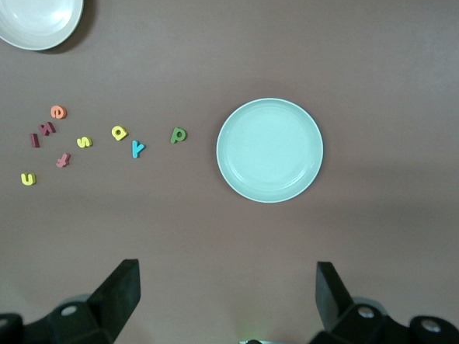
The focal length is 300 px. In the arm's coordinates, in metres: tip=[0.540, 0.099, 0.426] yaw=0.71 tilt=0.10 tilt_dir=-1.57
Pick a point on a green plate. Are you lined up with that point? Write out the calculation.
Green plate: pixel (269, 141)
Going straight down, the gripper lands at: (256, 148)
Offset right in the picture ≈ 0.026 m
Offset up in the picture ≈ 0.012 m
Picture right, in the arm's axes = (cos(yaw), sin(yaw)) = (cos(0.71), sin(0.71)) = (0.758, 0.652)
Picture up, in the arm's axes = (-sin(yaw), cos(yaw)) = (-0.652, 0.758)
Move = offset right · picture right + offset up · picture up = 0.026 · (0.758, 0.652) + 0.012 · (-0.652, 0.758) = (0.012, 0.026) m
New position = tip + move = (0.540, 0.099) + (0.012, 0.026) = (0.552, 0.125) m
Length of the move = √(0.012² + 0.026²) = 0.029 m
Lined up (within 0.02 m)? 0.029 ≥ 0.02, so no
